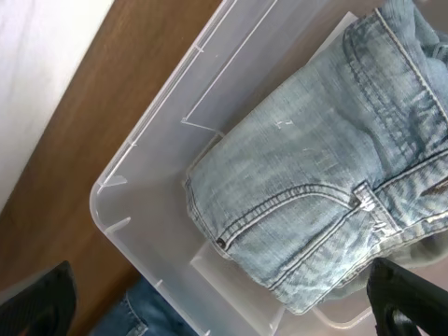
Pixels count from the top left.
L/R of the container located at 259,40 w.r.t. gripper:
right
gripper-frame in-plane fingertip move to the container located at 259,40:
right 0.033m; up 0.056m
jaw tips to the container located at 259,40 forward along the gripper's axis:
0.224m
